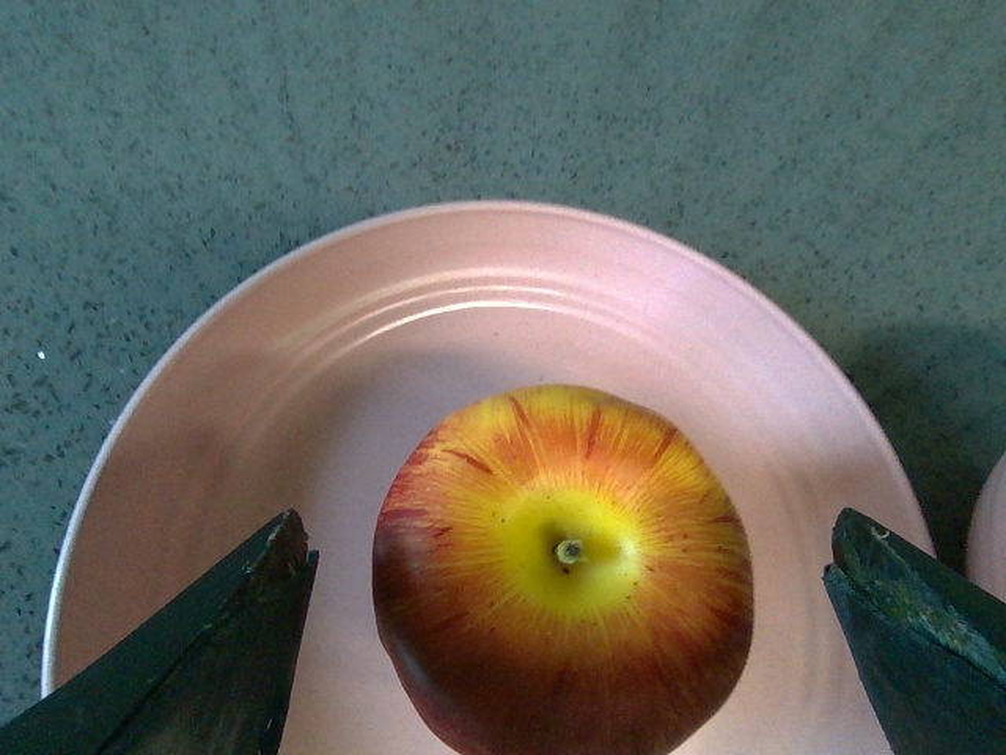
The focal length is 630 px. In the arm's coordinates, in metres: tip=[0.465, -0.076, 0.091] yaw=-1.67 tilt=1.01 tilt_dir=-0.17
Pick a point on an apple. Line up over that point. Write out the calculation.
Apple: pixel (563, 604)
Spot straight below the gripper: (557, 518)
Offset right in the picture ~ 0.000 m
Offset up in the picture ~ -0.013 m
Picture right, in the arm's axes = (cos(yaw), sin(yaw)) = (cos(-1.67), sin(-1.67)) = (-0.099, -0.995)
Picture up, in the arm's axes = (-sin(yaw), cos(yaw)) = (0.995, -0.099)
Move = offset right * picture right + offset up * picture up = 0.000 * (-0.099, -0.995) + (-0.013) * (0.995, -0.099) = (-0.013, 0.001) m
Goal = tip + move = (0.465, -0.076) + (-0.013, 0.001) = (0.452, -0.075) m
Distance to move = sqrt((-0.013)**2 + 0.001**2) = 0.013 m
Lined up already (within 0.02 m)? 0.013 < 0.02, so yes
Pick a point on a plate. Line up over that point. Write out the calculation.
Plate: pixel (302, 389)
Spot straight below the gripper: (557, 518)
Offset right in the picture ~ -0.055 m
Offset up in the picture ~ 0.047 m
Picture right, in the arm's axes = (cos(yaw), sin(yaw)) = (cos(-1.67), sin(-1.67)) = (-0.099, -0.995)
Picture up, in the arm's axes = (-sin(yaw), cos(yaw)) = (0.995, -0.099)
Move = offset right * picture right + offset up * picture up = -0.055 * (-0.099, -0.995) + 0.047 * (0.995, -0.099) = (0.052, 0.050) m
Goal = tip + move = (0.465, -0.076) + (0.052, 0.050) = (0.517, -0.026) m
Distance to move = sqrt(0.052**2 + 0.050**2) = 0.072 m
Lined up already (within 0.02 m)? 0.072 >= 0.02, so no
